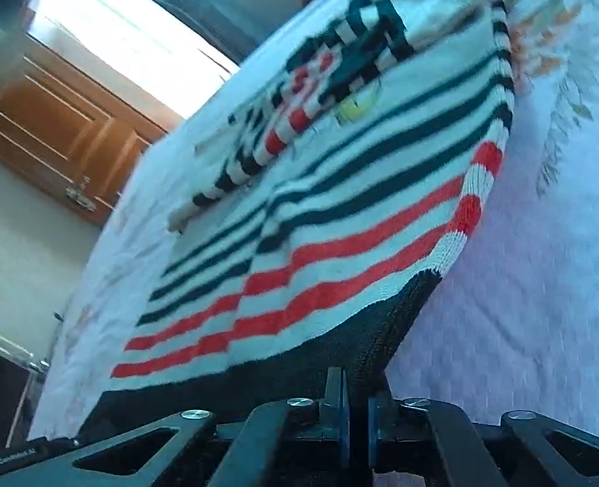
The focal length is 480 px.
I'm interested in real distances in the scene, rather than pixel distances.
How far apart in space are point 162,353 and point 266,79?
471 millimetres

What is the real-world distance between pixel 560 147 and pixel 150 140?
2990 mm

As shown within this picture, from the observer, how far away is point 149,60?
3.270 meters

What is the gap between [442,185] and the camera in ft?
0.783

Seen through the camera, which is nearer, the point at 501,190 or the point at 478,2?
the point at 501,190

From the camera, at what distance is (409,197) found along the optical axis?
0.838 feet

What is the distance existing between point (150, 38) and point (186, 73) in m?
0.740

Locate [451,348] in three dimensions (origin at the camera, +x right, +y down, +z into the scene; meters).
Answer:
(0.062, 0.043, 0.186)

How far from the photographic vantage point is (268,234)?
0.376 metres

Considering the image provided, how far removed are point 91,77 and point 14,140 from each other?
697mm

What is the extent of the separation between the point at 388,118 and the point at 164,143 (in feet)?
2.928

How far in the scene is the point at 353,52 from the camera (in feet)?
1.459

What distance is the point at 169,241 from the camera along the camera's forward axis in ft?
2.178

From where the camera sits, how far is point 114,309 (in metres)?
0.703

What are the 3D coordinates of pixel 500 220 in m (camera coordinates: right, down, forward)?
(0.089, -0.011, 0.201)

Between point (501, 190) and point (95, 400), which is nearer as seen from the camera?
point (501, 190)

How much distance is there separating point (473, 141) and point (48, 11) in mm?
3541

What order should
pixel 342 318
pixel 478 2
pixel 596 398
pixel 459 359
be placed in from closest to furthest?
pixel 596 398, pixel 459 359, pixel 342 318, pixel 478 2

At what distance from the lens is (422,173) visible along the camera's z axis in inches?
10.19

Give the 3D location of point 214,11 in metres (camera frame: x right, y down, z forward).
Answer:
(-0.440, -1.136, 2.141)

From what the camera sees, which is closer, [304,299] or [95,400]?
[304,299]

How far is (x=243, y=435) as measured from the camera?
81 millimetres

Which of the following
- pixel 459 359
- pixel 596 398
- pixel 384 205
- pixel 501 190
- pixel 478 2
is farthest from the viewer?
pixel 478 2
